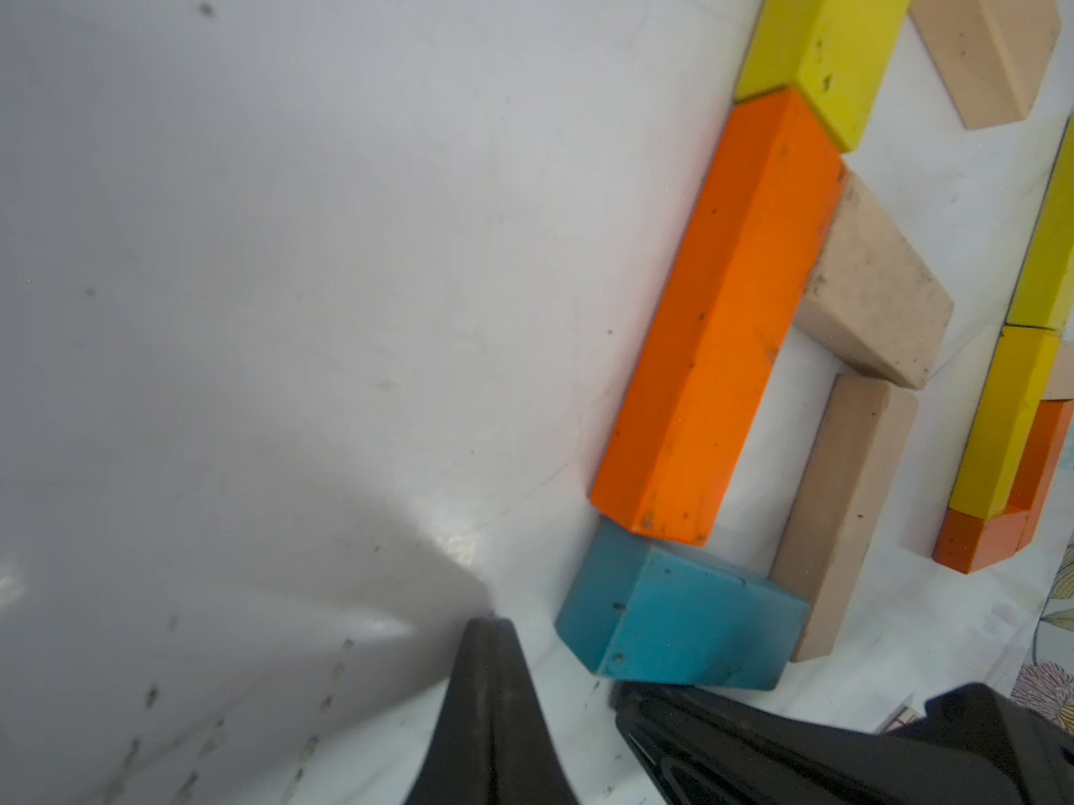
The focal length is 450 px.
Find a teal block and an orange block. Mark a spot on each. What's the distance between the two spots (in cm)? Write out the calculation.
Teal block: pixel (680, 627), depth ≈ 10.7 cm
Orange block: pixel (723, 327), depth ≈ 9.2 cm
Difference across the image ≈ 6.4 cm
Depth difference = 10.7 - 9.2 = 1.5 cm
Straight-line distance = √(difference across the image² + depth difference²) = √(6.4² + 1.5²) = 6.6 cm
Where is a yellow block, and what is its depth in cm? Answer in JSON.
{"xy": [821, 62], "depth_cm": 8.8}
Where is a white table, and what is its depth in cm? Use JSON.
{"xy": [199, 348], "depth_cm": 6.1}
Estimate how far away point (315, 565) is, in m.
0.076
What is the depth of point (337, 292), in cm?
6.8
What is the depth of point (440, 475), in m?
0.083
